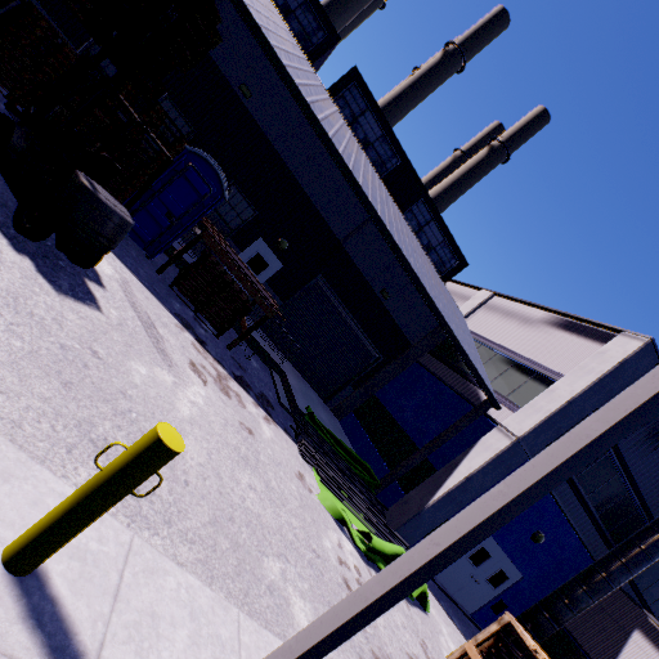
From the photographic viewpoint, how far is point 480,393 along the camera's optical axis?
15966 millimetres

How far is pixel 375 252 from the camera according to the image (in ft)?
59.8

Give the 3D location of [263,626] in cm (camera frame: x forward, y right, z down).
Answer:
(403, -69, 310)

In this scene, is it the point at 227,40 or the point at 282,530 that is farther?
the point at 227,40

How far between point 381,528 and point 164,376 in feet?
27.1

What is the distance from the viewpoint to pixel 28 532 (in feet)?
7.14

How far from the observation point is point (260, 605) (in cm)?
425

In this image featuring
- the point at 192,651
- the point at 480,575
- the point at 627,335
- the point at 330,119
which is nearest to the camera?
the point at 192,651

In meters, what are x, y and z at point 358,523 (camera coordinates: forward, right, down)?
(10.33, 0.73, 5.02)

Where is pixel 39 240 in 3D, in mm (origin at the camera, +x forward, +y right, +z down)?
(5492, -3945, -1202)

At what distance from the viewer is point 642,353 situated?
521 inches

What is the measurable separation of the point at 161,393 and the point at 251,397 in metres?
4.43

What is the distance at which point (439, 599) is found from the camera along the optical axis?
1287 cm

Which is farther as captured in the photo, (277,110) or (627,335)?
(277,110)

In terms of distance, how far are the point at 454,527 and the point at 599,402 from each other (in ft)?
42.2

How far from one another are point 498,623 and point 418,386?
10488mm

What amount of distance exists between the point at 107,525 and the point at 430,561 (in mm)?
2470

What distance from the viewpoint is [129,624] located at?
255 cm

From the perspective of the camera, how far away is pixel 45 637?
2.06m

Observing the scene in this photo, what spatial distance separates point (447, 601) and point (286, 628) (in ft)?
39.4

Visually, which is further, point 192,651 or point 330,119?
point 330,119

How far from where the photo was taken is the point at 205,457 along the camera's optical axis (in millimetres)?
5607

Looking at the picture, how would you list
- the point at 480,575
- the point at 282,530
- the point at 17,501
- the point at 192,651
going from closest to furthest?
the point at 17,501 < the point at 192,651 < the point at 282,530 < the point at 480,575
